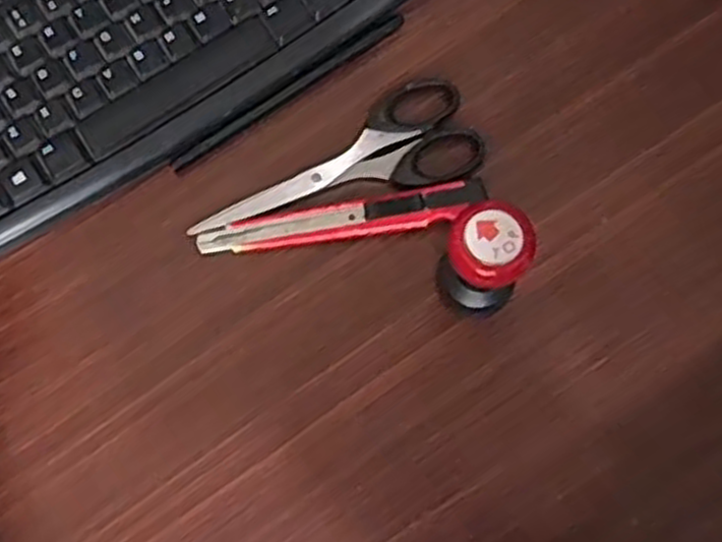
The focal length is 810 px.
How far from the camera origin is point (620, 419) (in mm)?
392

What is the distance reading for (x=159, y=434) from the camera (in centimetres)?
39.1

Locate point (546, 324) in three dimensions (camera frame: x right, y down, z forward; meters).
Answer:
(0.088, 0.025, 0.400)

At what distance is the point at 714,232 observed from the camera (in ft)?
1.349

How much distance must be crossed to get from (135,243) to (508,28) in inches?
9.09

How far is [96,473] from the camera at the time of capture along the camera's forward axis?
385 millimetres

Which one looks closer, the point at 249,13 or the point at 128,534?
the point at 128,534

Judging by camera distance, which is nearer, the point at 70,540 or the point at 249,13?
the point at 70,540

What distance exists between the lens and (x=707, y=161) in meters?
0.418

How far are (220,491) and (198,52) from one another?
0.224m

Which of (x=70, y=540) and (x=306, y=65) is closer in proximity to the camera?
(x=70, y=540)

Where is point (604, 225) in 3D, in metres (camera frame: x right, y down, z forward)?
(0.119, -0.023, 0.410)

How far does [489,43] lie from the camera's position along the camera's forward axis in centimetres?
43.8

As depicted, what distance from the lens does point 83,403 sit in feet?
1.299

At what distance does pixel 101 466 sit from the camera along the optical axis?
38.6 cm

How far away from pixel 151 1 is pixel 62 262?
147 millimetres

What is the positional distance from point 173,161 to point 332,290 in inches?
4.29

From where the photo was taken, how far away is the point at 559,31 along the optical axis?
44.3 centimetres

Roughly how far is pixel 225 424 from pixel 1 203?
0.160 meters

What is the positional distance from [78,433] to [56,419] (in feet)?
0.044

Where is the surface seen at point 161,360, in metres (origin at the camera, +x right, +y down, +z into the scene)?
(-0.100, 0.044, 0.401)
